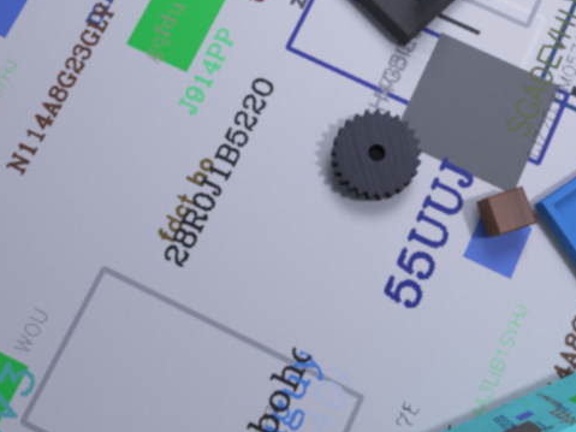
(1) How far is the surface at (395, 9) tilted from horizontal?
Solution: roughly 0 degrees
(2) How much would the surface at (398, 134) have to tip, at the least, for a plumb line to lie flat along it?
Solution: roughly 90 degrees
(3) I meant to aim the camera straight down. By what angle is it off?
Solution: roughly 6 degrees
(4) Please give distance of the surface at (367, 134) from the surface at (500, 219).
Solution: roughly 7.5 centimeters
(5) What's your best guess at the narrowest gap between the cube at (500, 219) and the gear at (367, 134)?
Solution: roughly 3.4 centimeters
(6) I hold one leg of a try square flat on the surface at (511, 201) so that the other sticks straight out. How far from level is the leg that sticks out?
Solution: roughly 90 degrees
